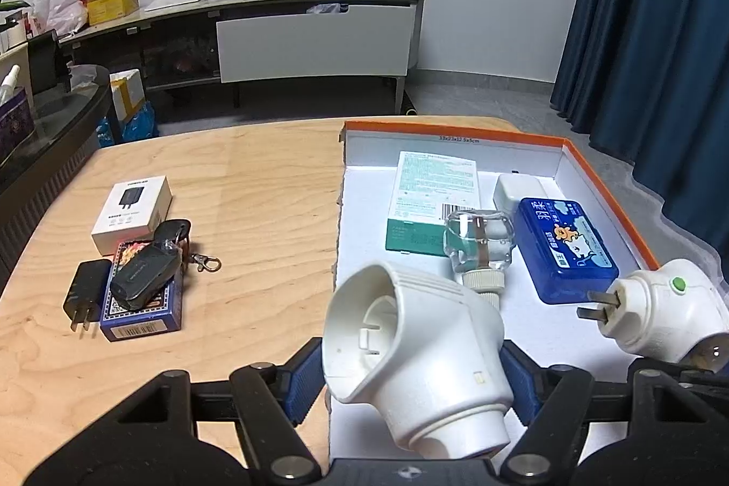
Prompt: For a 7.9 cm opening, is the white plug-in heater shell located at (414, 351) narrow enough? Answer yes or no.
Response: yes

Prompt: Where along the depth axis is the orange-rimmed white tray located at (557, 342), counting from the camera (cm)? Reply in plain English.
Response: Maybe 25.8 cm.

Prompt: Which of these is closer to the viewer: the white block located at (522, 192) or the black plug adapter located at (84, 294)? Reply in plain English.
Response: The black plug adapter is the nearer one.

